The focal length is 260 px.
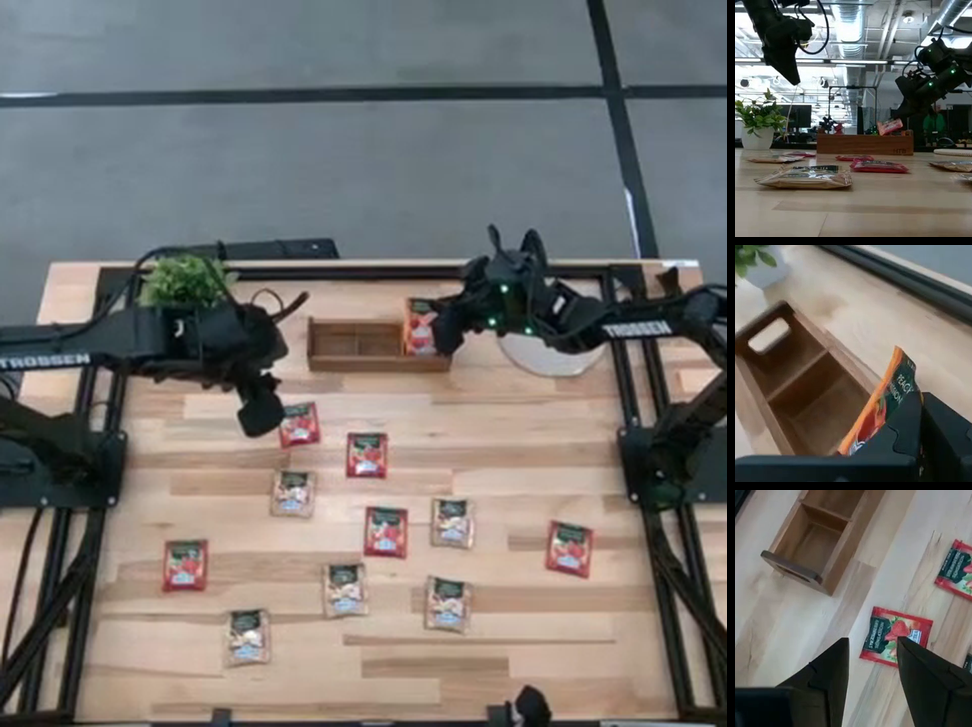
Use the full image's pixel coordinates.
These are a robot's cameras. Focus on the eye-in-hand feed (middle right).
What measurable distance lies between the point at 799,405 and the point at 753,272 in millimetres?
257

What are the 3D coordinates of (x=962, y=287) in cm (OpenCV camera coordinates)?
(11.5, -8.0, 25.9)

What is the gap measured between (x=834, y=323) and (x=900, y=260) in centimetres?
11.7

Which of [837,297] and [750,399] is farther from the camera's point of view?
[837,297]

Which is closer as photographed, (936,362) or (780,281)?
(936,362)

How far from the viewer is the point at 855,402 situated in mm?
234

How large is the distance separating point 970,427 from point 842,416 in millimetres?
172

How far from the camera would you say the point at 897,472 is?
3.5 centimetres

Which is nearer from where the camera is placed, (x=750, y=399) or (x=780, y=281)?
(x=750, y=399)

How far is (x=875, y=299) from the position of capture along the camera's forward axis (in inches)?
12.59

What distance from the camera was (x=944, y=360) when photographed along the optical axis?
9.11 inches

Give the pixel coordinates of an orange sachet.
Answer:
[882, 410]

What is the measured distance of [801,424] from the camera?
0.247 meters

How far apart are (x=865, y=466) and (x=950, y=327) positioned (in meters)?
0.238

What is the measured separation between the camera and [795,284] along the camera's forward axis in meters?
0.414

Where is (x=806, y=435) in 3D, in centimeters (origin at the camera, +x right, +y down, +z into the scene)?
(-3.9, 6.2, 23.8)

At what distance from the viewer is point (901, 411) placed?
84 mm

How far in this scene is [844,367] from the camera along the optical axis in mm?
208
